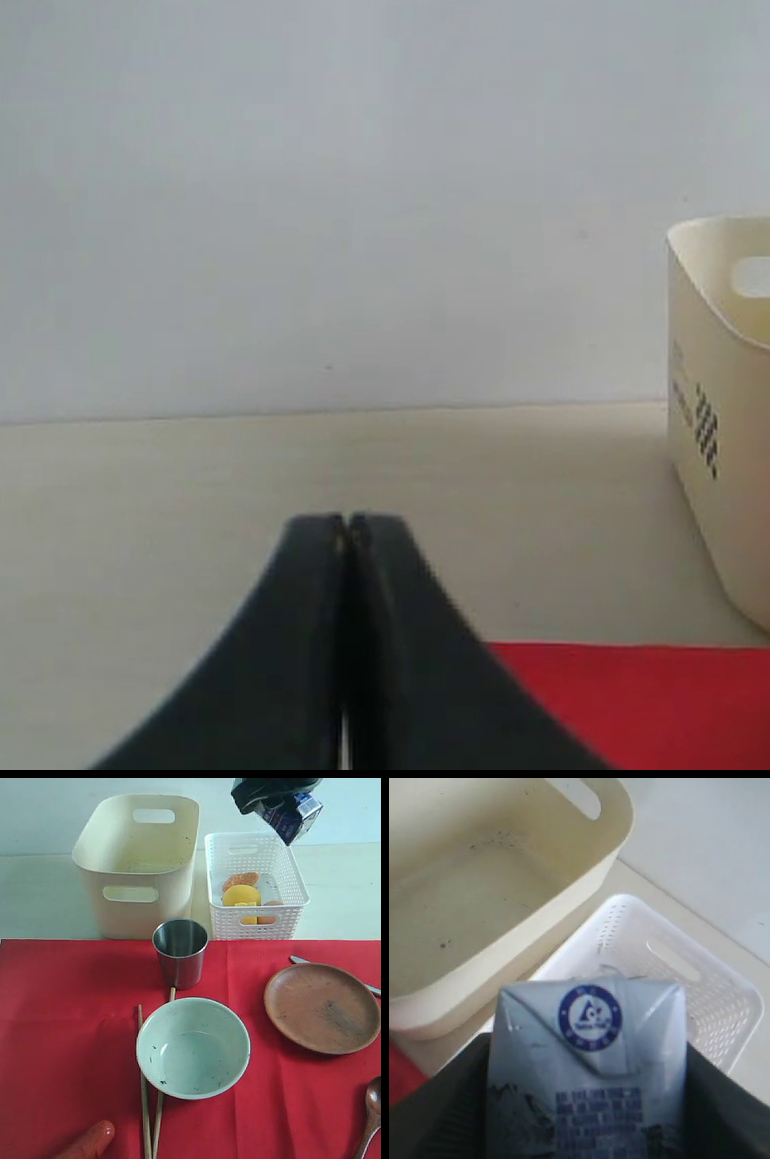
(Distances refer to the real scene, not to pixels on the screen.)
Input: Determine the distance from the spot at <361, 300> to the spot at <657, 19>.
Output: 23.8 cm
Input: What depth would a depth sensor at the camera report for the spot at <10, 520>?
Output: 56.3 cm
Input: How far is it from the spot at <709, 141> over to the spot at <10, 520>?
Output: 45.7 cm
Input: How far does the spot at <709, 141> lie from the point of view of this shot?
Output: 59.2 cm
